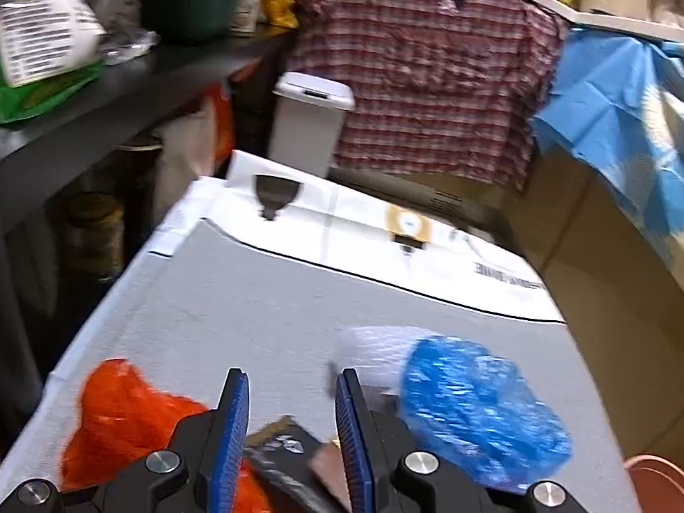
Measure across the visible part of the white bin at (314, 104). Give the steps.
Real span ≈ 16.9 cm
Edge pixels: (275, 111), (339, 133)
Span in pixels = √((339 − 275)² + (133 − 111)²) = 68 px
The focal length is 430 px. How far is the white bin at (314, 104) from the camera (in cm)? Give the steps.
Depth = focal length × real span / span in pixels = 430 × 16.9 / 68 = 106.9 cm
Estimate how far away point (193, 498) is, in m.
0.070
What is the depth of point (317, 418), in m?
0.280
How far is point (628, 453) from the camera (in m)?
0.538
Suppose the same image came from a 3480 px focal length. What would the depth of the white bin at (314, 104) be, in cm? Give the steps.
Depth = focal length × real span / span in pixels = 3480 × 16.9 / 68 = 864.9 cm
